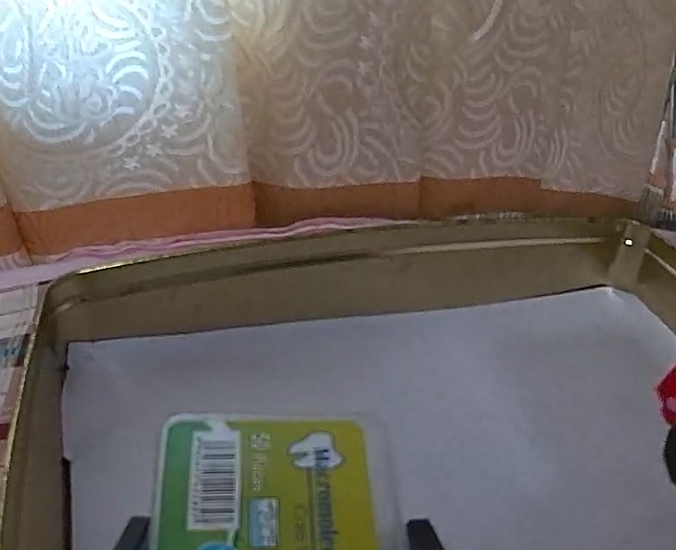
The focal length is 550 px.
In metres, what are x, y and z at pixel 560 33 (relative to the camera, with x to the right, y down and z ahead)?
(0.142, -0.159, 0.304)

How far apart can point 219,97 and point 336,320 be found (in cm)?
14.0

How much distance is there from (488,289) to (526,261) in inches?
0.99

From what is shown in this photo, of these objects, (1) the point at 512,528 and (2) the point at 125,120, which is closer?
(1) the point at 512,528

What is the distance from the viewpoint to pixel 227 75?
275mm

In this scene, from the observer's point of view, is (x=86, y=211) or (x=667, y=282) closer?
(x=667, y=282)

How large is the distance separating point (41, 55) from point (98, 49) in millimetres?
30

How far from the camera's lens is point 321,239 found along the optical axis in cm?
22.2

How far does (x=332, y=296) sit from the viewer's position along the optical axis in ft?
0.761

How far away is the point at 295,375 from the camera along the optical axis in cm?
20.4

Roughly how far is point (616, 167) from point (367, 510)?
0.378 metres

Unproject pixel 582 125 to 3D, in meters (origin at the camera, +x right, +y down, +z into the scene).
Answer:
(0.173, -0.113, 0.353)

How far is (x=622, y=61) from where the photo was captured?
1.076 ft

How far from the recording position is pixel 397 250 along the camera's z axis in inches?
9.23

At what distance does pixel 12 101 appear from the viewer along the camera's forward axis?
0.804 ft

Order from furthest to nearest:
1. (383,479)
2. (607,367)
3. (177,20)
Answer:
(177,20)
(607,367)
(383,479)

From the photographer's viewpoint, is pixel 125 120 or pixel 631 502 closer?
pixel 631 502

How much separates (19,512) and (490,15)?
1.074 ft

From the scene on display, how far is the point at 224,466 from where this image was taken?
103mm

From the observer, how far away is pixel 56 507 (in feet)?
0.439

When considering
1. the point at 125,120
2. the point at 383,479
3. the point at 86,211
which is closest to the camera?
the point at 383,479

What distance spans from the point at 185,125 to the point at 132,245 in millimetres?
78

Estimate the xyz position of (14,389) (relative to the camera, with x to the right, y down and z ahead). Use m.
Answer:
(-0.138, 0.044, 0.200)
